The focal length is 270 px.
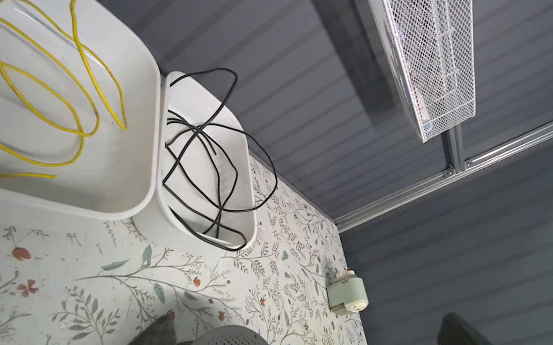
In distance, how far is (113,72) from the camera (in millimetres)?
372

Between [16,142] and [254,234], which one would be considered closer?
[16,142]

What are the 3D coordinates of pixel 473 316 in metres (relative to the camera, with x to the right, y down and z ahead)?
(0.530, 0.362, 0.664)

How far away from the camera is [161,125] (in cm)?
33.5

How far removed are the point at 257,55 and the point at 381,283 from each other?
742 millimetres

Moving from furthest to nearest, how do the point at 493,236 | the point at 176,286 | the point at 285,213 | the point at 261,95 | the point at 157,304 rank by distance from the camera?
the point at 493,236 > the point at 285,213 > the point at 261,95 > the point at 176,286 > the point at 157,304

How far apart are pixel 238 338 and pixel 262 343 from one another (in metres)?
0.04

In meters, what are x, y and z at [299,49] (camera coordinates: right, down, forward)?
(0.046, -0.216, 0.507)

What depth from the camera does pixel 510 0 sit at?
1.500 feet

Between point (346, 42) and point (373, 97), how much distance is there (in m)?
0.15

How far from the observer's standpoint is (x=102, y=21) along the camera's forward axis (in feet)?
1.12

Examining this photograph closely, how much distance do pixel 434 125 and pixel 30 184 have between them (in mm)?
584

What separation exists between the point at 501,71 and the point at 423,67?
34.4 cm

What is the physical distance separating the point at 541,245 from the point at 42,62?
104.0 cm

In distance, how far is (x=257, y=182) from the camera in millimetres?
606

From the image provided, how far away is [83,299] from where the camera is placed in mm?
258

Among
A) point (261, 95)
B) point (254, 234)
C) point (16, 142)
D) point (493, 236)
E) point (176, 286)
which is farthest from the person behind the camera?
point (493, 236)

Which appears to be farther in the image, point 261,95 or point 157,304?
point 261,95

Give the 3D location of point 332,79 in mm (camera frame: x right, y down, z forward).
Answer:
(121, -182, 558)

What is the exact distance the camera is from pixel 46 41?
32.1cm

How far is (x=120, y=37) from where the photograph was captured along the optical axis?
35.7 centimetres

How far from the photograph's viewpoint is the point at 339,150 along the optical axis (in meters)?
0.72

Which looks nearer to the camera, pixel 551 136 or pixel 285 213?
pixel 285 213
